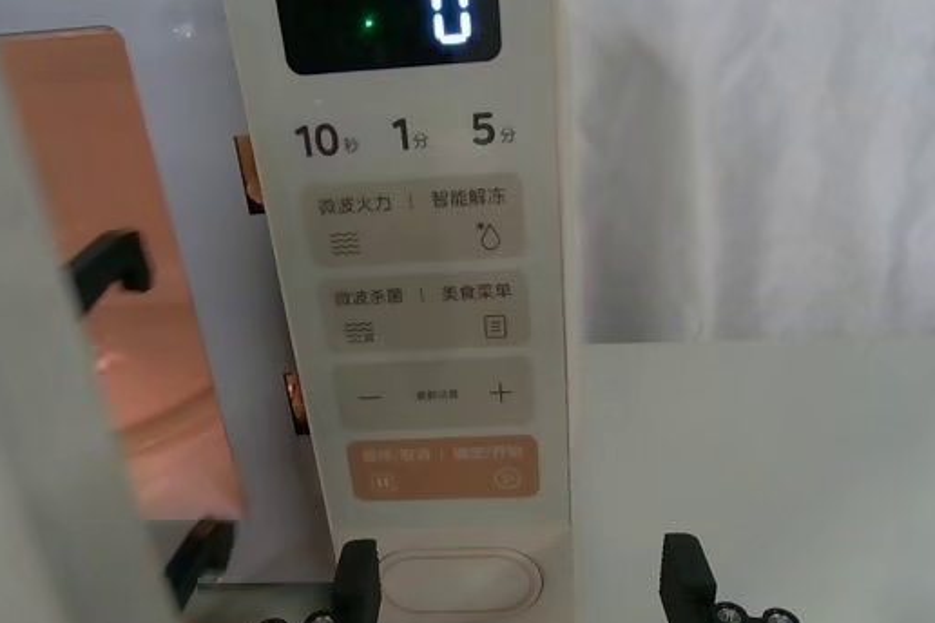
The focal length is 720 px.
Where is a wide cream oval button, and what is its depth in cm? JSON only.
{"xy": [424, 580], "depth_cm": 24.0}
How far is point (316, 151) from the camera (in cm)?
18.2
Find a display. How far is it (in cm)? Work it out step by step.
Location: (397, 13)
Edges: (279, 22), (497, 5)
Size in the image = sqrt((497 - 279)^2 + (22 - 5)^2) = 219 px
True size: about 5.2 cm
Depth = focal length * true size / size in the image = 720 * 5.2 / 219 = 17.1 cm
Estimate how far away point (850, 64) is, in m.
0.48
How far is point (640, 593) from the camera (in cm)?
28.7
